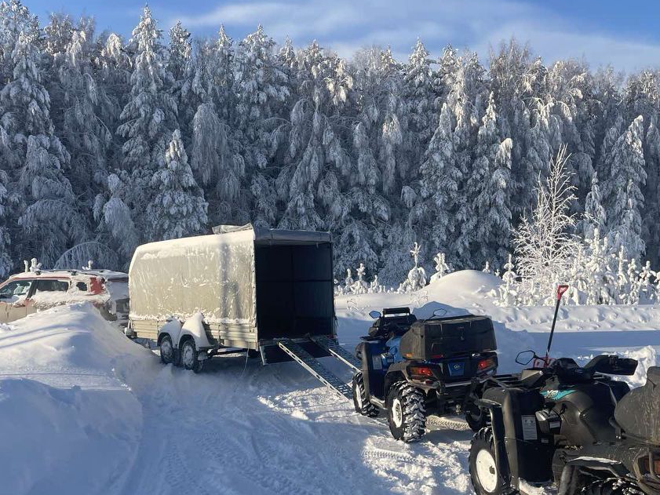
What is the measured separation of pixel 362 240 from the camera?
3624 centimetres

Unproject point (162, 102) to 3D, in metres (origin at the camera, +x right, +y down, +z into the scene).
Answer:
(-8.90, -7.76, 35.78)

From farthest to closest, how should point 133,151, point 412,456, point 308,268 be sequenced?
point 133,151, point 308,268, point 412,456

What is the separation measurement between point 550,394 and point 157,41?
35629 mm

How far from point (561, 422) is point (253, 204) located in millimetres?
33174

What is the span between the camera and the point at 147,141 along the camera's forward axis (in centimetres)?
3517

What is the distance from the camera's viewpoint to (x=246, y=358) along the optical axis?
560 inches

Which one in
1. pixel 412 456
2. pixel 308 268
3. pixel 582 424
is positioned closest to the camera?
pixel 582 424

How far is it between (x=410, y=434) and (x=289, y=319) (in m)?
7.23

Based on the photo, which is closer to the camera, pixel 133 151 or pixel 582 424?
pixel 582 424

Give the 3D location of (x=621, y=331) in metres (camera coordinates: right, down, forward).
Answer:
(6.36, 1.84, 14.06)

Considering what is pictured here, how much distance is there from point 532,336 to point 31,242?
2665 cm

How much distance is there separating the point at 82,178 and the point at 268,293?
23646mm

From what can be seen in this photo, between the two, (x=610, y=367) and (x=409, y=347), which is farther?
(x=409, y=347)

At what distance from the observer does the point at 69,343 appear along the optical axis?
37.7 ft

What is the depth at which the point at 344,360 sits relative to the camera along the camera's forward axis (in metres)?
11.2

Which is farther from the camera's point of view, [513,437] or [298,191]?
[298,191]

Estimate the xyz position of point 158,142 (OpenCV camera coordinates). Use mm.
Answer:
(-8839, -5458, 34757)

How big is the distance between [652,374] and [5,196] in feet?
105

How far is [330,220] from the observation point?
36.9m

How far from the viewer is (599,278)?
67.7 ft

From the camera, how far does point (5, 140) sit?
31.0 m

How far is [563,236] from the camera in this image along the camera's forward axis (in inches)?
981
